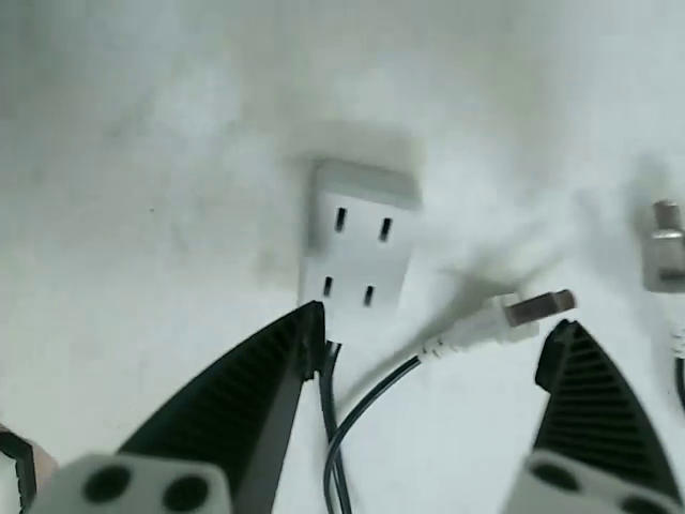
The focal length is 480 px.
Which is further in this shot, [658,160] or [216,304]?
[216,304]

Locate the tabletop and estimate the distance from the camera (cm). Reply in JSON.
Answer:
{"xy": [130, 129], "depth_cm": 14.7}

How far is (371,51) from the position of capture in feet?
0.429

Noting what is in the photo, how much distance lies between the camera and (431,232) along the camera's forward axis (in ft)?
0.508

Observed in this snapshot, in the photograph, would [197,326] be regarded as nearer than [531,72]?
No

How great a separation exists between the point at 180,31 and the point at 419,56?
0.065m

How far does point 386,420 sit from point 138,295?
0.108 meters

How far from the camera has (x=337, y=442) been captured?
0.631 feet

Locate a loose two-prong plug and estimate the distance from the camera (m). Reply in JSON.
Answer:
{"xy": [498, 315], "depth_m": 0.154}

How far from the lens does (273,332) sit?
11.8cm

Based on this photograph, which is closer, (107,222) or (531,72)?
(531,72)

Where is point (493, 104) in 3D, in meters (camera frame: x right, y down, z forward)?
(0.040, -0.043, 0.135)

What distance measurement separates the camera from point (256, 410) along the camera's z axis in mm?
93

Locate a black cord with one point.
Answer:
(375, 389)

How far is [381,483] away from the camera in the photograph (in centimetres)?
21.6

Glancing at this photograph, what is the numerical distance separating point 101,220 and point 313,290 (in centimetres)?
7.6

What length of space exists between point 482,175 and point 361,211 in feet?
0.129

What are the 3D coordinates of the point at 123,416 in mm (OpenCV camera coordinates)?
(-99, 69, 210)

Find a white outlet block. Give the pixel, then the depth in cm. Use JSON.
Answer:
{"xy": [359, 241], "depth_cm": 14.1}

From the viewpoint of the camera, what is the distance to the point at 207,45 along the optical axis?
0.134 meters

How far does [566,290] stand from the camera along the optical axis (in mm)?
150
